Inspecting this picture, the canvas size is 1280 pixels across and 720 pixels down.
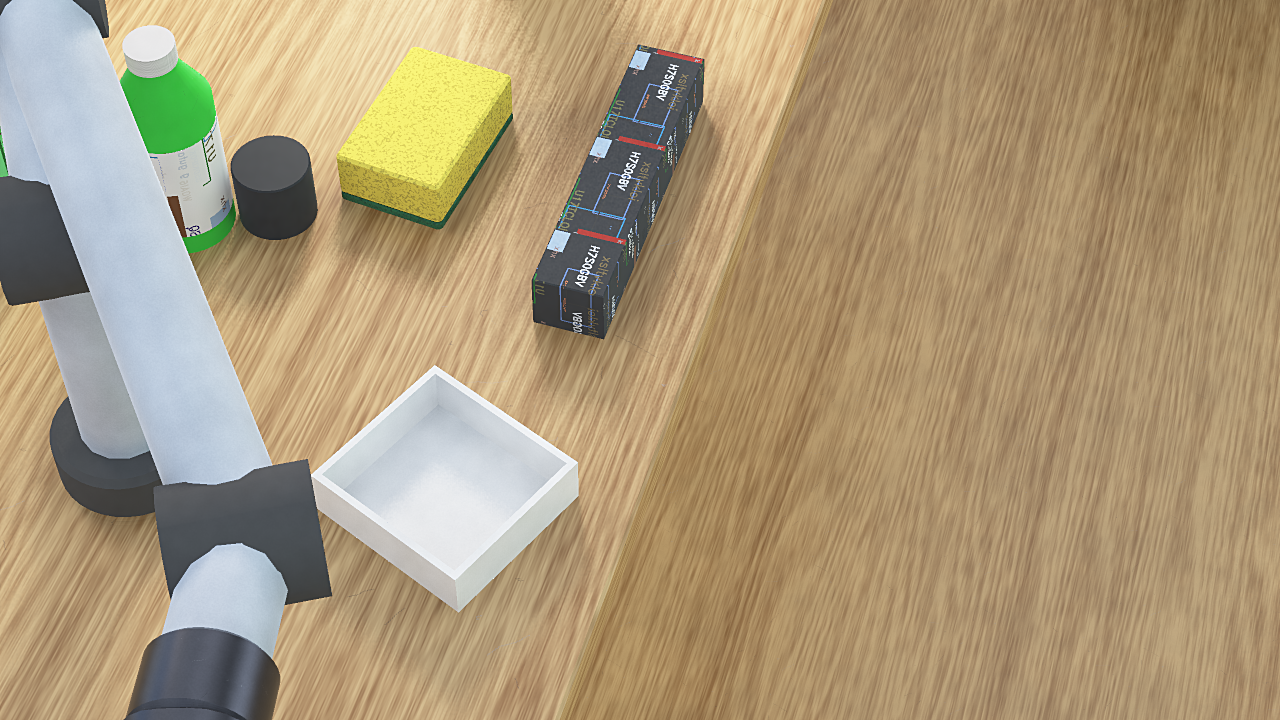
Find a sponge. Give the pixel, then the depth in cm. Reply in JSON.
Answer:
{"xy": [425, 137], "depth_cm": 140.4}

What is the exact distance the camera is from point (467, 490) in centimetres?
128.1

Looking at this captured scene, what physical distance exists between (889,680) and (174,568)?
1121mm

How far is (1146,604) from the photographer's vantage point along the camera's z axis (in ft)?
6.786

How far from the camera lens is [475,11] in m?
1.533

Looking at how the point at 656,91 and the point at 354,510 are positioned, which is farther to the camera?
the point at 656,91

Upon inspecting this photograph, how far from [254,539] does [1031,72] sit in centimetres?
166.5

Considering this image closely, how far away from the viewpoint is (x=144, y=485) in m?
1.248

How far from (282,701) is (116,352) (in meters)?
0.236

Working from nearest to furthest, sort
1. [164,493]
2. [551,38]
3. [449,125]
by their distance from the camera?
[164,493] < [449,125] < [551,38]

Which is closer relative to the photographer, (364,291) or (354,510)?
(354,510)

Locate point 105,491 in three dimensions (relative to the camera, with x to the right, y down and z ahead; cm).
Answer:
(-29.6, 7.3, 124.8)

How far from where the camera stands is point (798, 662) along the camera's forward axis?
79.84 inches

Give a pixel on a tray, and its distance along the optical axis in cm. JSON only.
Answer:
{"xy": [446, 487], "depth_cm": 128.2}

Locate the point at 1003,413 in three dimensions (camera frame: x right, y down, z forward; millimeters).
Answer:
(356, 52, 2205)

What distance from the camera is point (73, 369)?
3.922 feet

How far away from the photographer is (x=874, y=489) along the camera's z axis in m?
2.147

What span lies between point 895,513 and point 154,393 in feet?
3.909

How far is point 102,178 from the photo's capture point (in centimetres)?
108.2
